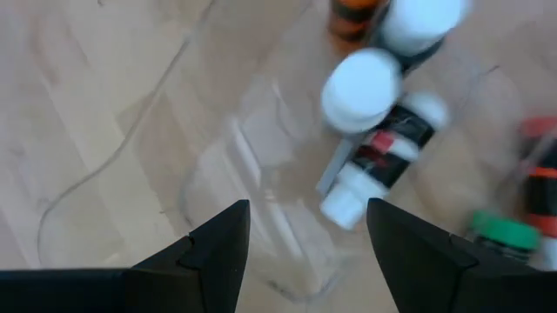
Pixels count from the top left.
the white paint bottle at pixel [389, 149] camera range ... 171 mm
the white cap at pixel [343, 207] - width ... 24 mm
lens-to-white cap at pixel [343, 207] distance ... 176 mm
